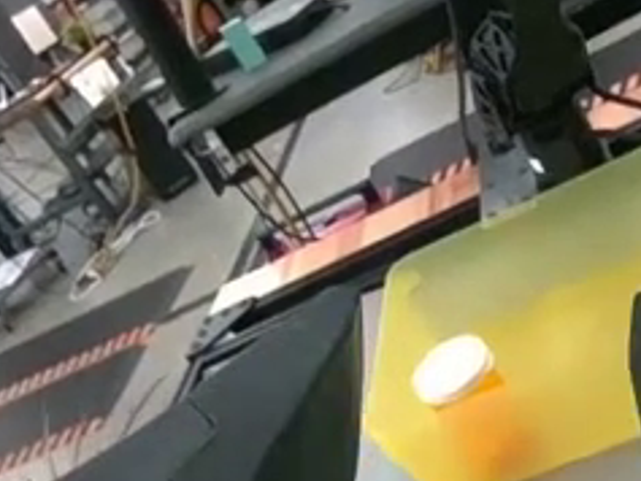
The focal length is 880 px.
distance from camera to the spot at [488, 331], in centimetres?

59.7 centimetres

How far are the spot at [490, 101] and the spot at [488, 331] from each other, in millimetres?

189 millimetres

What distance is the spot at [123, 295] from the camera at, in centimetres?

375.1 centimetres

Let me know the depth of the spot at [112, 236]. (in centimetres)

447.6 centimetres

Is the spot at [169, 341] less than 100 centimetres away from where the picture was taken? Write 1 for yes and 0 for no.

0

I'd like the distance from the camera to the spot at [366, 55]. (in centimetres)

99.9 centimetres

